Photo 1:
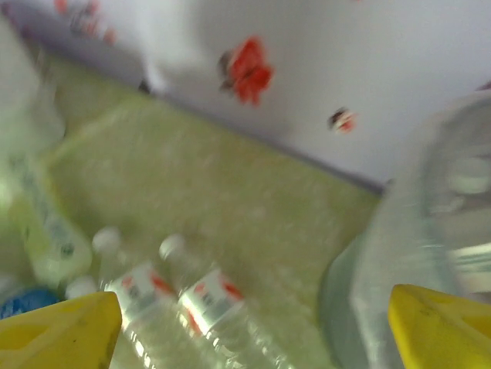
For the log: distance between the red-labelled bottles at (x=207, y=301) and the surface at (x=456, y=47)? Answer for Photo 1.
14.7 in
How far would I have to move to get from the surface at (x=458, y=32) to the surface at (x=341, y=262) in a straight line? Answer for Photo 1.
11.7 in
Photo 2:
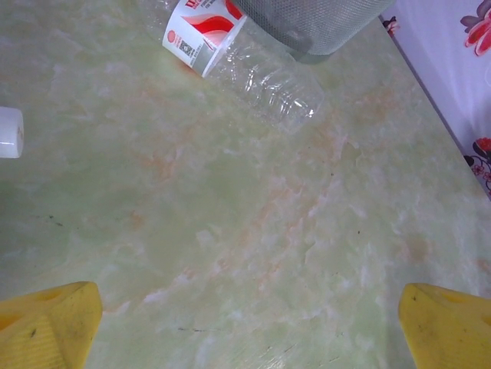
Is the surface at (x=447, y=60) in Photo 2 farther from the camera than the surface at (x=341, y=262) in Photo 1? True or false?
true
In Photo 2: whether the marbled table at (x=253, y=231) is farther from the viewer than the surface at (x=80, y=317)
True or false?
true
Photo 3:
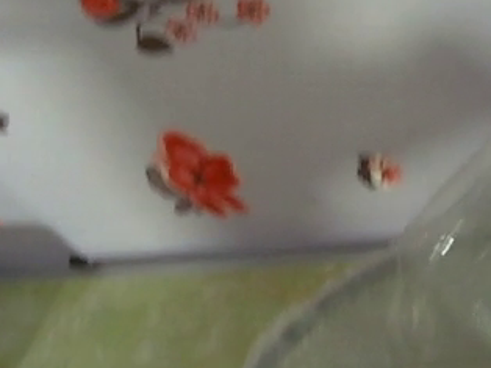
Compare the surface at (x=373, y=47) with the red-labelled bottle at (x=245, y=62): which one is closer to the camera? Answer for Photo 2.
the red-labelled bottle at (x=245, y=62)
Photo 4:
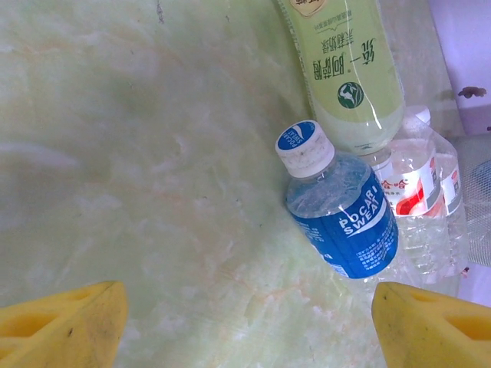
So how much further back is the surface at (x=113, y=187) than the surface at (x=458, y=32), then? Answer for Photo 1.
6.6 in
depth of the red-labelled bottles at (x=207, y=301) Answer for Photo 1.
13.2 in
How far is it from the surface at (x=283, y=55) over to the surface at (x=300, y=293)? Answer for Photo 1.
12.6 in
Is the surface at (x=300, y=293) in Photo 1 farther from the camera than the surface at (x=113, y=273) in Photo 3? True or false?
false
